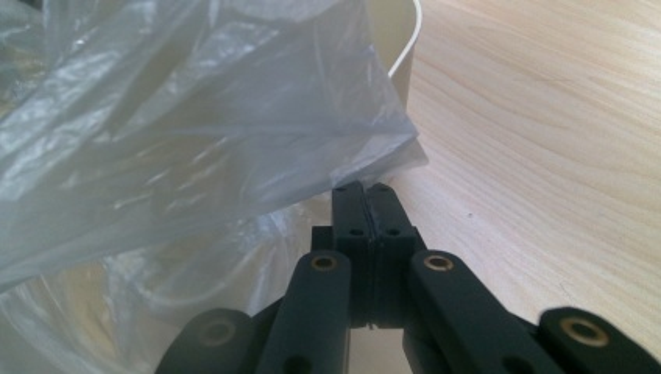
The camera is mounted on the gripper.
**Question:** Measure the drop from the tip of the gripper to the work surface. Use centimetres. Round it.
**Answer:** 14

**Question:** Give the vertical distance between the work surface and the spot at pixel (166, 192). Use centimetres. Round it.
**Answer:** 7

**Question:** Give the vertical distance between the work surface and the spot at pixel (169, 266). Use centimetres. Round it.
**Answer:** 4

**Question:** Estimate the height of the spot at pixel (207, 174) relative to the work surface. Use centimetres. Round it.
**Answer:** 7

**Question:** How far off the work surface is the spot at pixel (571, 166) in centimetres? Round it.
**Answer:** 0

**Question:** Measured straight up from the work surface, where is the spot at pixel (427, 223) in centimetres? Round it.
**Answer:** 0

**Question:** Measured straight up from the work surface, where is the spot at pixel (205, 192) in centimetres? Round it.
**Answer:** 6

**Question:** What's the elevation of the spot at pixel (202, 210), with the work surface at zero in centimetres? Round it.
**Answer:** 6

